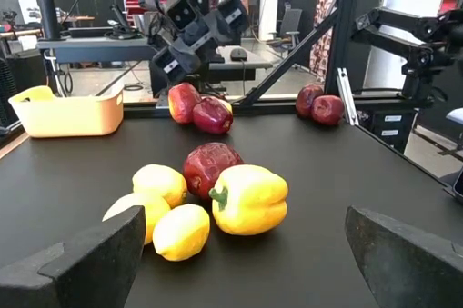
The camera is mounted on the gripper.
Based on this photo, does the yellow pepper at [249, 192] appear left of the end effector?
No.

Would the gripper be moving toward the yellow lemon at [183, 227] if it shifted to the right?
No.

Retreating from the yellow lemon: gripper down or up in the image?
Up.

Quick check: if the gripper pushes 3 inches straight ahead, do the fingertips go beyond the yellow pepper?
No.

